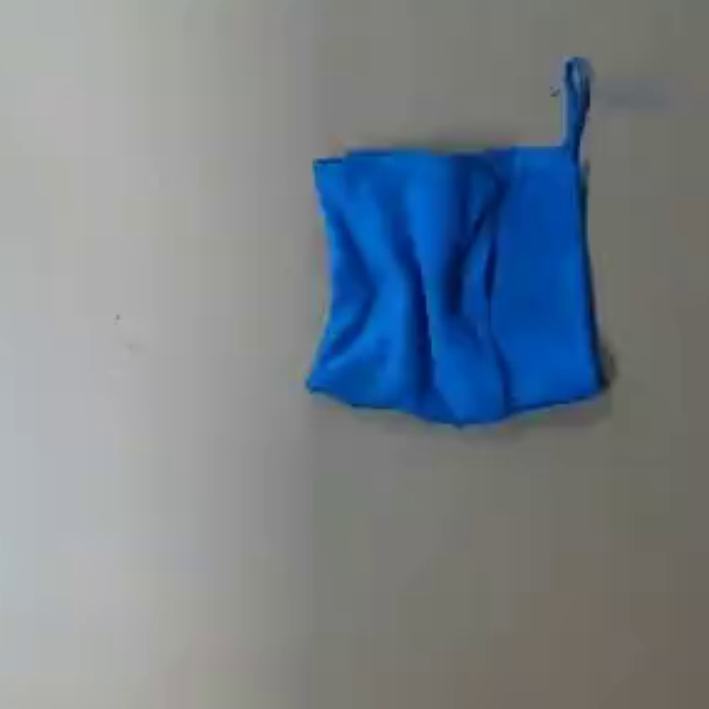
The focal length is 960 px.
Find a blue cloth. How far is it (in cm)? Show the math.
Position in the image: (459, 323)
Edge pixels: (327, 249), (585, 239)
Size in pixels = √((585 − 327)² + (249 − 239)²) = 258 px
True size ≈ 14.3 cm
Distance = focal length × true size ÷ size in pixels = 960 × 14.3 ÷ 258 = 53.2 cm
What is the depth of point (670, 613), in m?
0.575
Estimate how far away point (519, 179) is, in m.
0.525
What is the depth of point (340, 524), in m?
0.576
